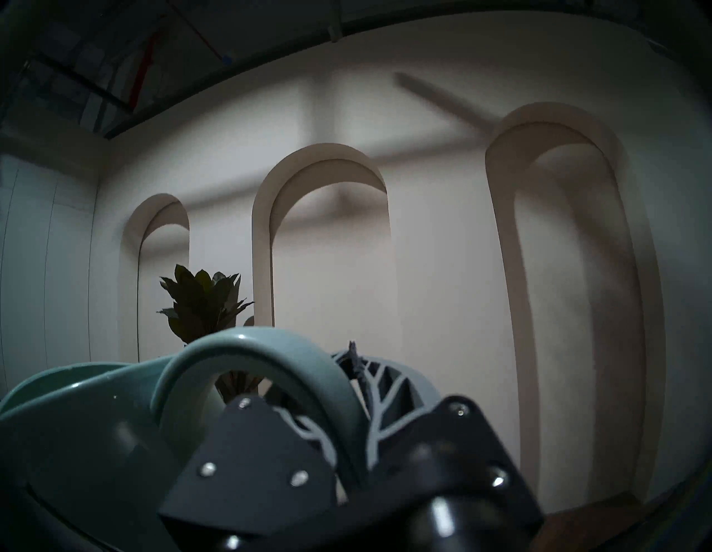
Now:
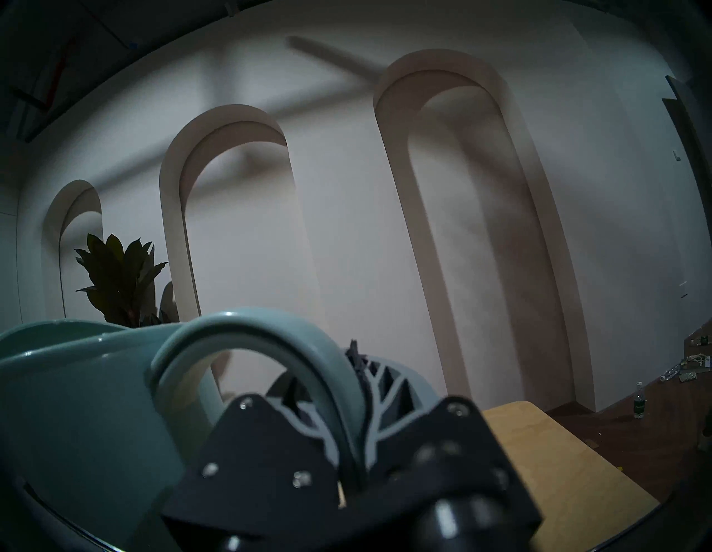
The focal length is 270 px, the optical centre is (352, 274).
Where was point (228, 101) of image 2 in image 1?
[328, 140]
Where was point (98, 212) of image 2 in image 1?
[185, 227]
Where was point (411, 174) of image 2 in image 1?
[514, 237]
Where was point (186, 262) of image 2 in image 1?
[268, 296]
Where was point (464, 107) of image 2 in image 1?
[577, 168]
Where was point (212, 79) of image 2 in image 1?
[312, 112]
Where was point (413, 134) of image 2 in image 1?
[521, 192]
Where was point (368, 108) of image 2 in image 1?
[478, 162]
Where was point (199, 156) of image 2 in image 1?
[292, 189]
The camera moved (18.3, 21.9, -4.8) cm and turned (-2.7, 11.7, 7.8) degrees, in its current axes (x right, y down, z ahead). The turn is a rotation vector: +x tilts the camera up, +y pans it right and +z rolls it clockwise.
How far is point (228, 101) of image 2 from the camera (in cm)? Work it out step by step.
In image 1: (328, 140)
Lens distortion: too large to triangulate
Depth ≈ 144.8 cm
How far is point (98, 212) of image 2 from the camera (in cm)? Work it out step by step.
In image 1: (185, 227)
Lens distortion: too large to triangulate
Depth ≈ 168.9 cm
